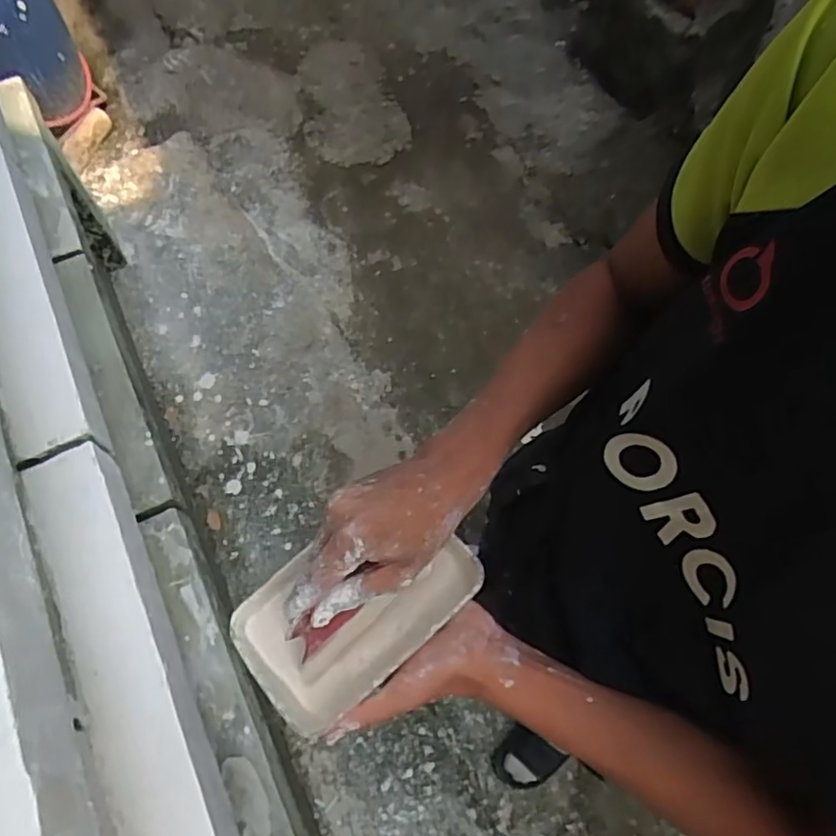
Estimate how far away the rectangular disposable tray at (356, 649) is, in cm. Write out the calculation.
Edge pixels: (272, 703), (456, 536)
Real span ≈ 18.3 cm
Span in the image = sqrt((456 - 272)^2 + (703 - 536)^2) = 248 px
Focal length ≈ 610 px
Distance = focal length * real span / span in the image = 610 * 18.3 / 248 = 45.0 cm
